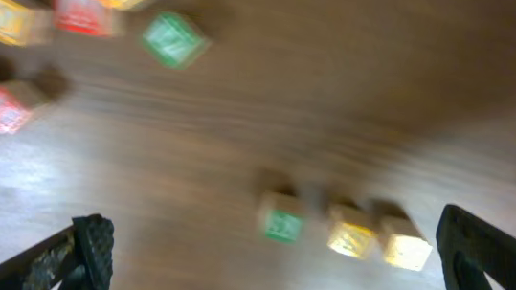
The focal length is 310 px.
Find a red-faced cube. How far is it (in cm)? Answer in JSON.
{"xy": [12, 101], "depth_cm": 24.5}
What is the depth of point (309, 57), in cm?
26.0
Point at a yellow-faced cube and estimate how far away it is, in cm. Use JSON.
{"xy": [406, 247], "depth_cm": 27.9}
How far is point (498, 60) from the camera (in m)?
0.257
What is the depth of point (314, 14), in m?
0.249
